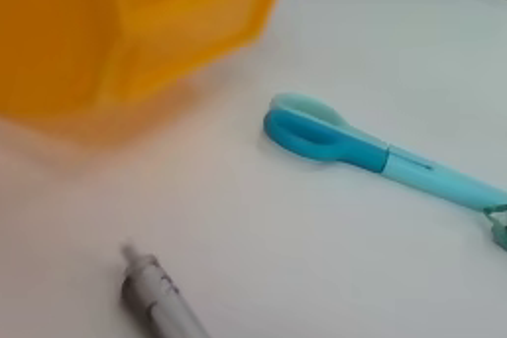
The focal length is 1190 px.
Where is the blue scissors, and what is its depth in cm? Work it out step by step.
Position in the image: (299, 122)
Opposite edges: (270, 109), (482, 212)
Size in pixels = √((482 - 270)² + (212 - 109)²) = 236 px
Real size ≈ 9.9 cm
Depth = focal length × real size / size in pixels = 1190 × 9.9 / 236 = 49.9 cm
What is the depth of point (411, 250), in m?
0.456
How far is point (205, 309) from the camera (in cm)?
37.5
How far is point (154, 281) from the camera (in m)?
0.359
